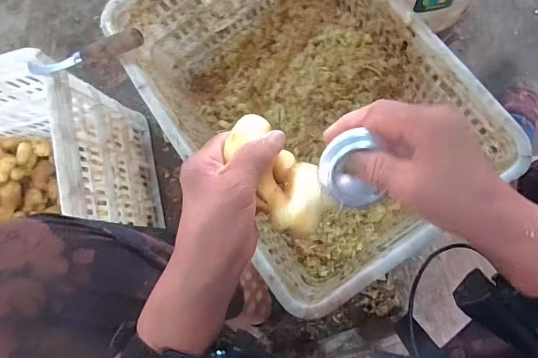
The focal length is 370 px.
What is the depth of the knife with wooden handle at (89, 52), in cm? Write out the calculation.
Opposite edges: (32, 73), (143, 35)
Real size: about 16.4 cm
Size in pixels = sqrt((143 - 32)^2 + (73 - 35)^2) = 117 px
Depth = focal length * real size / size in pixels = 370 * 16.4 / 117 = 51.9 cm
